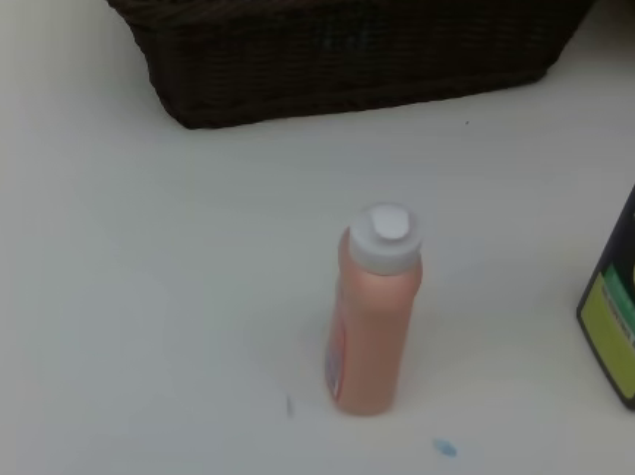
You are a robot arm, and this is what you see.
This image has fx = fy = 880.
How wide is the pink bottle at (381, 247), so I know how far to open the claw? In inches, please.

Roughly 1.2 in

